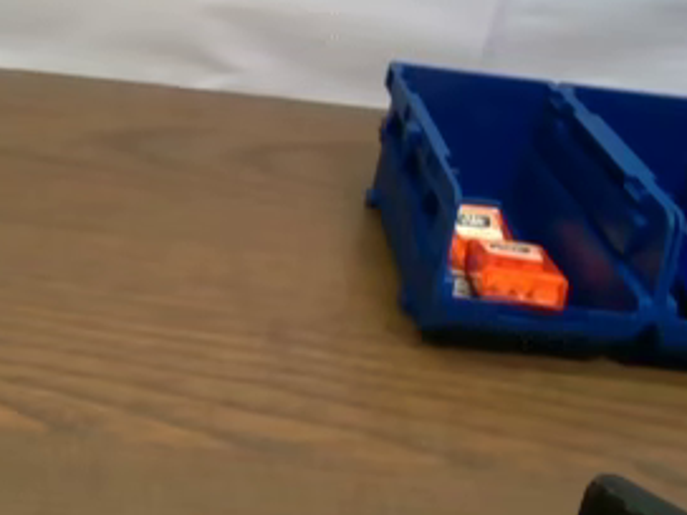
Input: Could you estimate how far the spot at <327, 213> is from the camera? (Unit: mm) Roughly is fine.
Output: 489
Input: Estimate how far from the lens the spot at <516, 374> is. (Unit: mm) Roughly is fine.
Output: 404
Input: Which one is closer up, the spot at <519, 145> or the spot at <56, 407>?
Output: spot at <56, 407>
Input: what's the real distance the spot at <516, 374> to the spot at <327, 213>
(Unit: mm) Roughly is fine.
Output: 145
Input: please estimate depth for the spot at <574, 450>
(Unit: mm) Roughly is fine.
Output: 370
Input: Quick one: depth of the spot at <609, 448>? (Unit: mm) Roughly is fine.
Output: 377
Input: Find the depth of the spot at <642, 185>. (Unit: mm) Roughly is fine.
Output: 406
